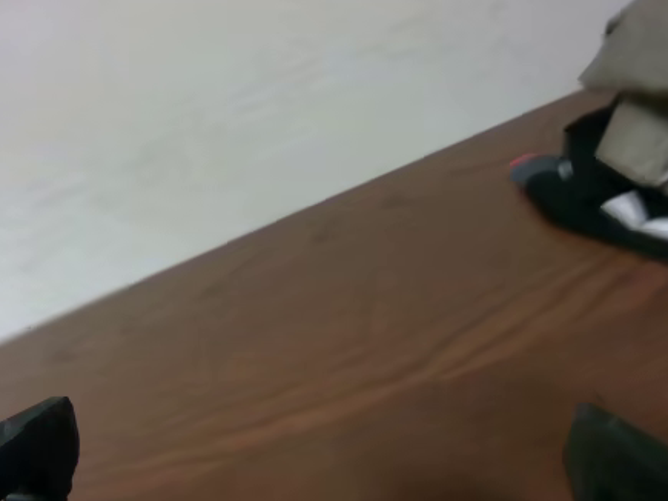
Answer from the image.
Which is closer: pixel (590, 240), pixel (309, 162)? pixel (590, 240)
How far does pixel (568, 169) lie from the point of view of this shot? 40.9 centimeters
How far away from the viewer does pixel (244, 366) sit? 40.0 centimeters
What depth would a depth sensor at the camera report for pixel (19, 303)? 63.3 centimeters
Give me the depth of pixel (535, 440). 25.6 centimeters
